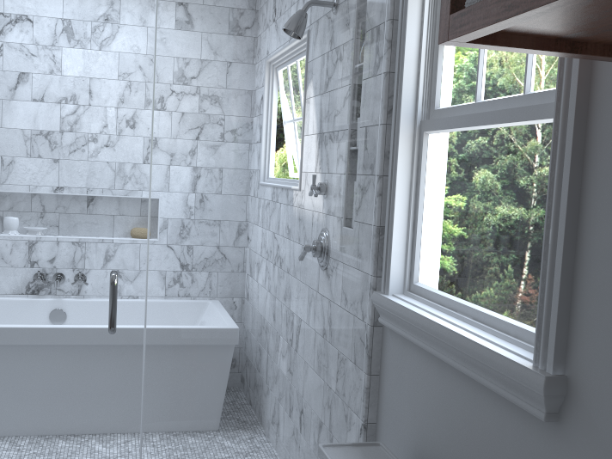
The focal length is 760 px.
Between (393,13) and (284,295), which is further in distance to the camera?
(284,295)

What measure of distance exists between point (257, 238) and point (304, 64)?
1.59 m

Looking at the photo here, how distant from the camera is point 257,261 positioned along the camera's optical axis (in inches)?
252

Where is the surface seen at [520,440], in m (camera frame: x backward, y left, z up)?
(-1.62, -0.46, -0.45)

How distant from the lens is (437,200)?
4.82 m

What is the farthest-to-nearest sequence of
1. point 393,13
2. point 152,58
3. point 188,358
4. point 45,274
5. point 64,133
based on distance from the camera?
point 152,58 > point 64,133 > point 45,274 > point 188,358 > point 393,13

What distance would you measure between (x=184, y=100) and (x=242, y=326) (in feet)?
6.97

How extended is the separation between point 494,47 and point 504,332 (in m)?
0.78

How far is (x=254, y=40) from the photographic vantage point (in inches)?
293

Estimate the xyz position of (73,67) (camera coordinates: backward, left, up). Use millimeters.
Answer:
(-6681, 2033, 1415)

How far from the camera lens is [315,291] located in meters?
5.41

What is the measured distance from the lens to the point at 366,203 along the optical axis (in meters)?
5.42

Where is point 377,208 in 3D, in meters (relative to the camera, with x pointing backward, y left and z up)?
(-2.44, -0.23, 0.07)

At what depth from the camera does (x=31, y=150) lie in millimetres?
6288

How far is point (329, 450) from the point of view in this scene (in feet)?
6.98

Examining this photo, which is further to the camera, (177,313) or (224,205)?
(224,205)

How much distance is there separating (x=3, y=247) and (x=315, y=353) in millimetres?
2629

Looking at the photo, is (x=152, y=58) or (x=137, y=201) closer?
(x=137, y=201)

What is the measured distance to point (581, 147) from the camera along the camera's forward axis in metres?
1.44

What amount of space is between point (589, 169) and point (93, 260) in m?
5.21

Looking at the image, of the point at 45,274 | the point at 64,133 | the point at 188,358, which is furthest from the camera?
the point at 64,133

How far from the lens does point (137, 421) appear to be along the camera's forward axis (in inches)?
206

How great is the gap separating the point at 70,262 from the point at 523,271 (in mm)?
8394
